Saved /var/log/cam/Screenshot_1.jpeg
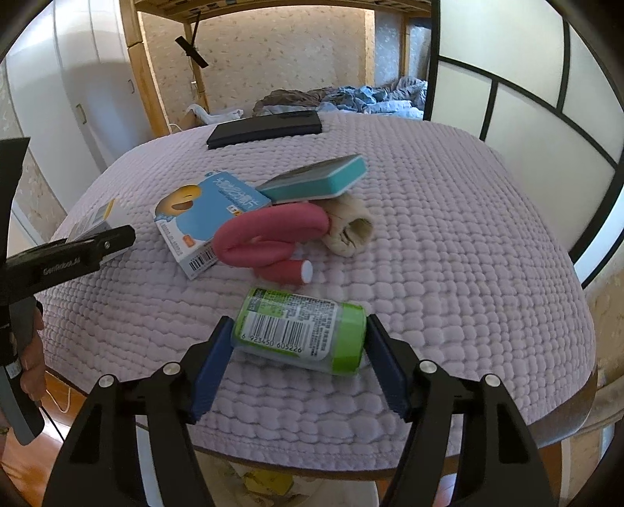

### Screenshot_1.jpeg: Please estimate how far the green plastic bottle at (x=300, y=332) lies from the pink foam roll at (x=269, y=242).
53 millimeters

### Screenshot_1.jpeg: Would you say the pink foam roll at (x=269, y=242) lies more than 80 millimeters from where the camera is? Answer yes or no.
yes

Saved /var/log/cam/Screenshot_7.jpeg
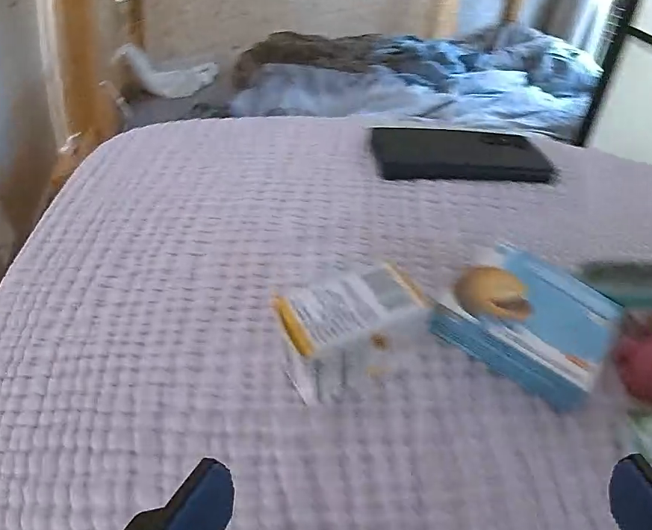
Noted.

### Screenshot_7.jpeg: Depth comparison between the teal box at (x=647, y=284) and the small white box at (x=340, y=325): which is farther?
the teal box

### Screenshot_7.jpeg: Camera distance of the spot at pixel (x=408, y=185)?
321 millimeters

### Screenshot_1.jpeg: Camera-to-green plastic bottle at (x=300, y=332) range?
101 millimeters

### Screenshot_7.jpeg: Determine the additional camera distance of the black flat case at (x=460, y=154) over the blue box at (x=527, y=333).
149 millimeters

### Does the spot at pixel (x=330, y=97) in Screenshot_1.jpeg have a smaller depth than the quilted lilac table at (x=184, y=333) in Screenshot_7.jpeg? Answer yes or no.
no

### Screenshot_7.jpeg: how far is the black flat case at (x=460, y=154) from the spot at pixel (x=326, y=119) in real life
130 millimeters

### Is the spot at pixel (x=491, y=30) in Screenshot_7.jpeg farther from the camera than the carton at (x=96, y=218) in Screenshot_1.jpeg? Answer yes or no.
yes

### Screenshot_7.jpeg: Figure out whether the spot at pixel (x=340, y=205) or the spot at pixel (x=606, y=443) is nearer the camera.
the spot at pixel (x=606, y=443)

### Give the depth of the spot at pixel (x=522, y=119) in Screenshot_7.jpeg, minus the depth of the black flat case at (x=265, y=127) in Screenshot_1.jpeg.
1018 millimeters

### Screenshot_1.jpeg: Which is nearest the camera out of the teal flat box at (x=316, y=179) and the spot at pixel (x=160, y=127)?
the teal flat box at (x=316, y=179)

